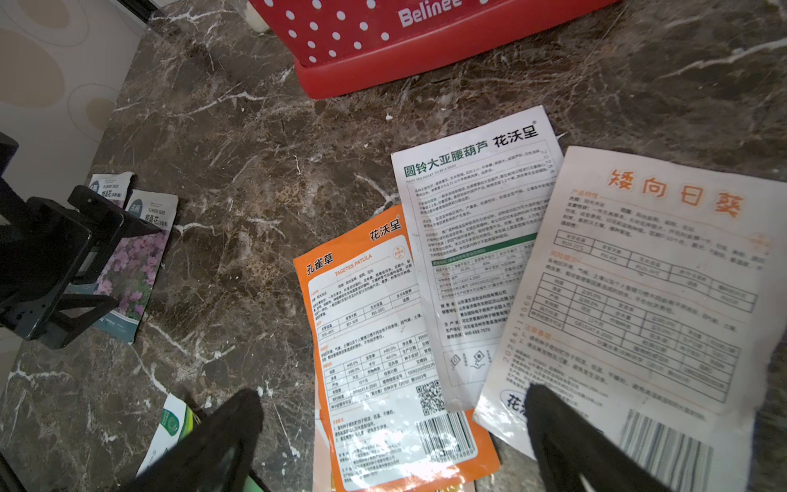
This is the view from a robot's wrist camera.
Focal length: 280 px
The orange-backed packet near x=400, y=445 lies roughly 10 centimetres from the fingertips.
